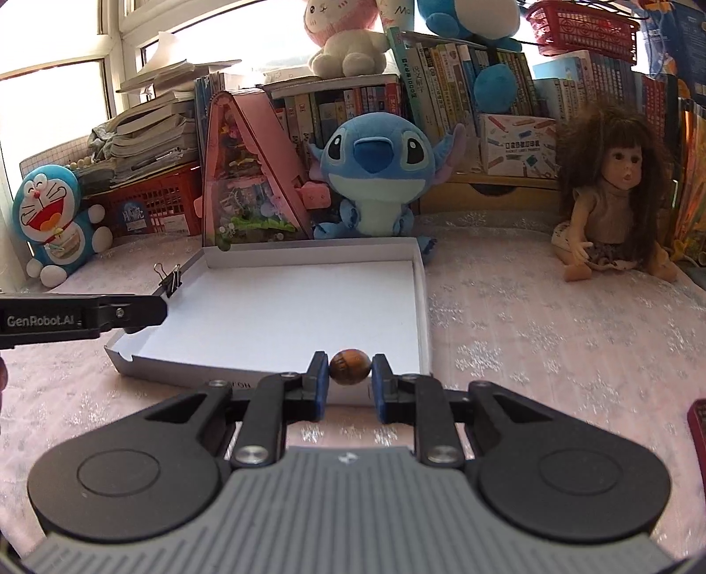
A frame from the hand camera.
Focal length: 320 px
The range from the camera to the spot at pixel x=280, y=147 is 44.2cm.
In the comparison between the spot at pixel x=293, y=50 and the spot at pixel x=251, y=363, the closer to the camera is the spot at pixel x=251, y=363.
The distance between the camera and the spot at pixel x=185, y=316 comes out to 35.3cm.
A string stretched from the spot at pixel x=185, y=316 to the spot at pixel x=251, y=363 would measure 12.8cm.
